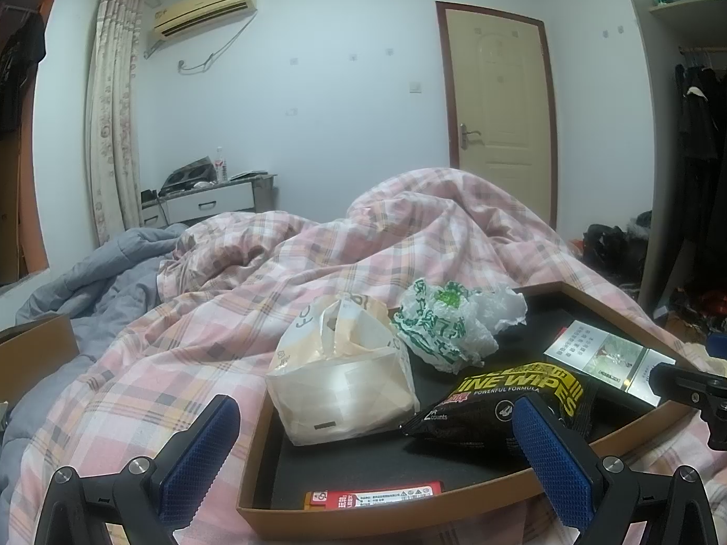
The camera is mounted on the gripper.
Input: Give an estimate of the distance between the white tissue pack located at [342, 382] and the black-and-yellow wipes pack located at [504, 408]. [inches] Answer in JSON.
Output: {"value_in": 3.6}
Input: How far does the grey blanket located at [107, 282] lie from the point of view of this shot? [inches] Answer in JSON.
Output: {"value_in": 22.9}
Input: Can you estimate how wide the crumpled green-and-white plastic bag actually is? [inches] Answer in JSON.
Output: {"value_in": 3.6}
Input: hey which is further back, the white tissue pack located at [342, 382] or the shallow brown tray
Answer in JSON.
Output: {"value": "white tissue pack"}
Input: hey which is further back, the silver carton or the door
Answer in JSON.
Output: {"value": "door"}
